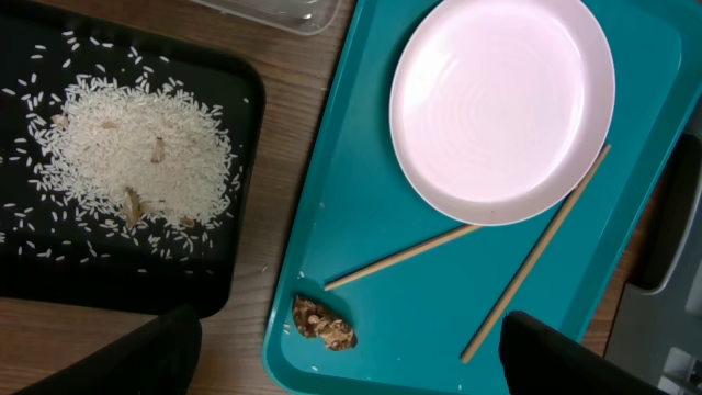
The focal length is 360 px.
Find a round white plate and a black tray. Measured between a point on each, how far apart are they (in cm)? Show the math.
Round white plate: at (502, 97), depth ≈ 28.9 cm
Black tray: at (103, 283), depth ≈ 27.6 cm
Difference across the image ≈ 35.0 cm
Depth difference = 28.9 − 27.6 = 1.3 cm
Total distance = √(difference across the image² + depth difference²) = √(35.0² + 1.3²) = 35.0 cm
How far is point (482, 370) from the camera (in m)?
0.359
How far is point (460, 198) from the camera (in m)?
0.304
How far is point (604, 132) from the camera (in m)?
0.294
